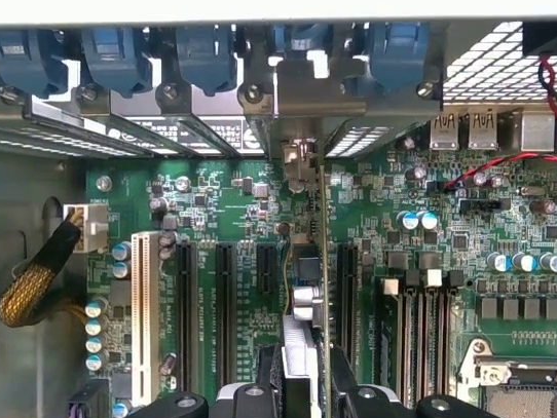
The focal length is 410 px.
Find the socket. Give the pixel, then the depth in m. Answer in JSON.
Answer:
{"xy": [537, 408], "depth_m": 0.206}

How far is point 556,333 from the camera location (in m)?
0.207

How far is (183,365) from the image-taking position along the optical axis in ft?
0.690

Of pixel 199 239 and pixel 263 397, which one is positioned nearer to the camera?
pixel 263 397

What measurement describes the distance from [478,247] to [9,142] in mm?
211

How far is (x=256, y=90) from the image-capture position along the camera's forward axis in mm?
97

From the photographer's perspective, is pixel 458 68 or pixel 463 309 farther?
pixel 463 309

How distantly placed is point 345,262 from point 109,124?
5.15 inches

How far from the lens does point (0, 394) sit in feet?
0.523

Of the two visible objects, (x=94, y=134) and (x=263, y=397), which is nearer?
(x=263, y=397)

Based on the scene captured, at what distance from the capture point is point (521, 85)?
0.146 meters

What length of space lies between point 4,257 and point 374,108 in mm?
156

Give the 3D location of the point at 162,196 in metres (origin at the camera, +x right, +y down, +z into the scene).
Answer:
(-0.060, -0.006, 0.210)

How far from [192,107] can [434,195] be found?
14.8 centimetres

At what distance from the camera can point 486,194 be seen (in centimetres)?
20.5

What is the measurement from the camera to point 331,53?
0.095 m

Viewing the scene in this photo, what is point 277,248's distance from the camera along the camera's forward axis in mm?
205

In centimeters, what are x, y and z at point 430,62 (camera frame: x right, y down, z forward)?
(3.6, -3.5, 9.6)

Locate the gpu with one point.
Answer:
(303, 285)

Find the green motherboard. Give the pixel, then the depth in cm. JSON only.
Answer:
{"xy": [219, 202], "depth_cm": 20.9}
